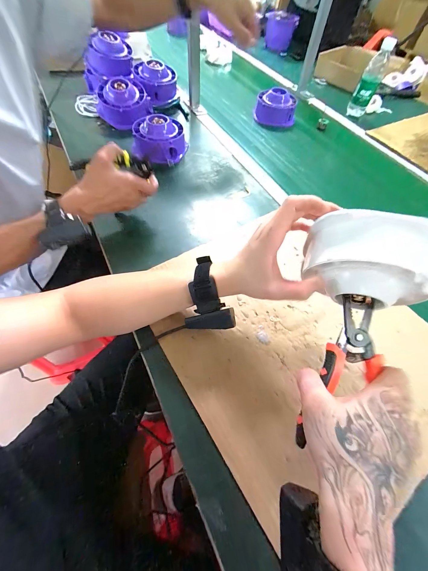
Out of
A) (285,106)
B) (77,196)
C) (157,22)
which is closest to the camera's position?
(77,196)

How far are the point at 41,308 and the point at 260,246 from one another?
0.280 metres

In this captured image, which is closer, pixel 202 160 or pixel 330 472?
pixel 330 472

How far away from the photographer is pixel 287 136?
0.790m

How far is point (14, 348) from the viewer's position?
0.271 meters

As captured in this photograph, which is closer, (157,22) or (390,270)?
(390,270)

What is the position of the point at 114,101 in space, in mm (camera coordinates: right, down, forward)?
(-270, -502, 637)

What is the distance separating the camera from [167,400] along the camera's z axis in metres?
0.331

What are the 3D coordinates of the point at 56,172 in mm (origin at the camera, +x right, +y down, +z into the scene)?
(-558, -400, 827)

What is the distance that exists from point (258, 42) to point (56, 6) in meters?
1.183

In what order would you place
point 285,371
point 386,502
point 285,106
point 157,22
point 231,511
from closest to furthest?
point 386,502 < point 231,511 < point 285,371 < point 157,22 < point 285,106

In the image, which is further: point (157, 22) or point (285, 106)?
point (285, 106)

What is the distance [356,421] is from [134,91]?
2.772 ft

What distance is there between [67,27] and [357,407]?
2.660 ft

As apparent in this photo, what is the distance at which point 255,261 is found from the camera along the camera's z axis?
0.279 metres

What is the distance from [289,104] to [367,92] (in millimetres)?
273

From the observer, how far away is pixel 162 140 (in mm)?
574

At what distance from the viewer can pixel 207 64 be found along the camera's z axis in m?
0.995

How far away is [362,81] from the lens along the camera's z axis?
2.489 ft

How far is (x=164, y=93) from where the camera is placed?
71.0cm

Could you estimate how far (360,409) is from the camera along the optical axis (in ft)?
0.667

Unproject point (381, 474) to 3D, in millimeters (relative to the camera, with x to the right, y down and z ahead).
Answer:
(131, 147, 182)

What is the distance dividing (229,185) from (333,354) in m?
0.466
